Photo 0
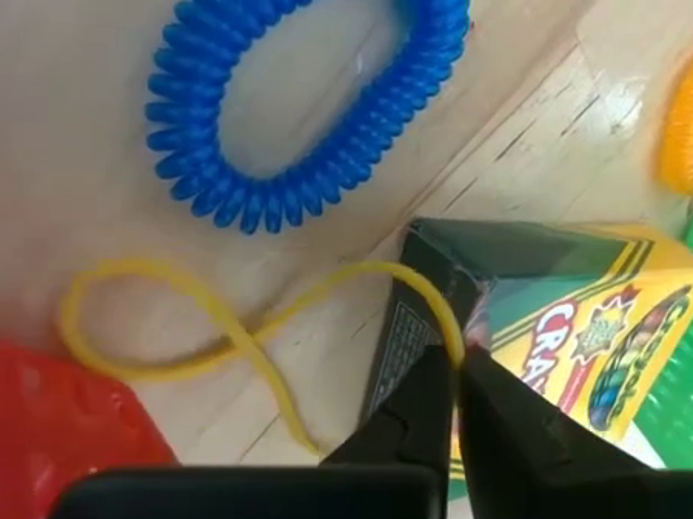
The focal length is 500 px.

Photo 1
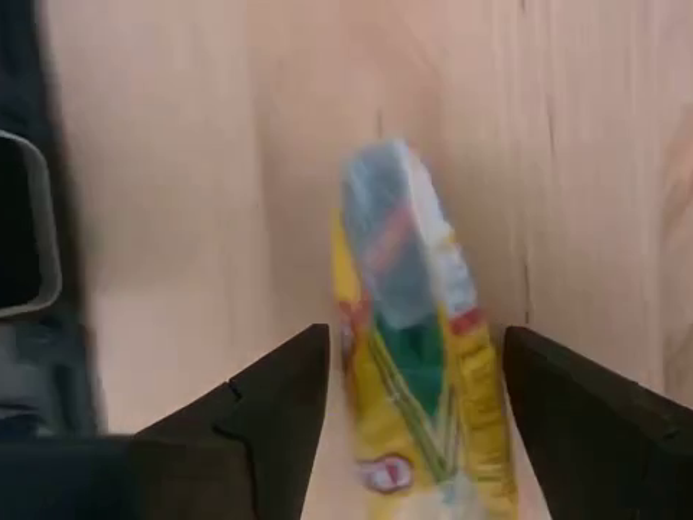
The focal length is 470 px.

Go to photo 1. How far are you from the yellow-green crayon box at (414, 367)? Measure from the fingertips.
About 1.6 centimeters.
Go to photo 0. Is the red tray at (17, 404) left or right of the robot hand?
Left.
